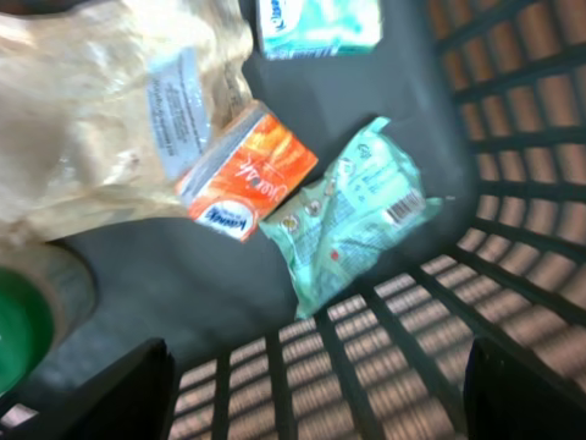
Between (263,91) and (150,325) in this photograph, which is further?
(150,325)

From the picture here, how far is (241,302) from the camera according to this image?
28.7 cm

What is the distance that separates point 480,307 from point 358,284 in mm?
92

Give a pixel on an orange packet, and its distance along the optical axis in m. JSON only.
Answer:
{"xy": [250, 171], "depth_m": 0.234}

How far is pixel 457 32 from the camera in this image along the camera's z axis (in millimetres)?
228

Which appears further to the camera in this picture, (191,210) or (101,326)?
(101,326)

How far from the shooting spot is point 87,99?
0.229 metres

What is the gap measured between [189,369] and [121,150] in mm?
154

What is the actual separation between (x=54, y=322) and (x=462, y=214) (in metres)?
0.267

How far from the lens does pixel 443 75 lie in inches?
10.12

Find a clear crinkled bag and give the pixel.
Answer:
(54, 110)

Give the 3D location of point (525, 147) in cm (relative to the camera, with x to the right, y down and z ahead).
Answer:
(13.0, -4.0, 21.7)

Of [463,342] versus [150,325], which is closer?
[463,342]

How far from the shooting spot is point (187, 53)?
23.1 centimetres

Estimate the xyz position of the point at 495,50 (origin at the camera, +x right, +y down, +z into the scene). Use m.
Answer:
(0.107, -0.090, 0.207)

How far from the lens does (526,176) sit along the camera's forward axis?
22.5cm

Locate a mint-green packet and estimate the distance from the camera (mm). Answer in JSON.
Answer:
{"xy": [354, 209], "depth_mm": 261}

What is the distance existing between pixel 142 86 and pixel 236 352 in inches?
7.14

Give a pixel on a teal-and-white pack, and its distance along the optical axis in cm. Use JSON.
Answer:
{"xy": [318, 25], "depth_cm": 24.3}

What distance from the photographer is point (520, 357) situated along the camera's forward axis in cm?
16.8

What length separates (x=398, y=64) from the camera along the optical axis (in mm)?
268
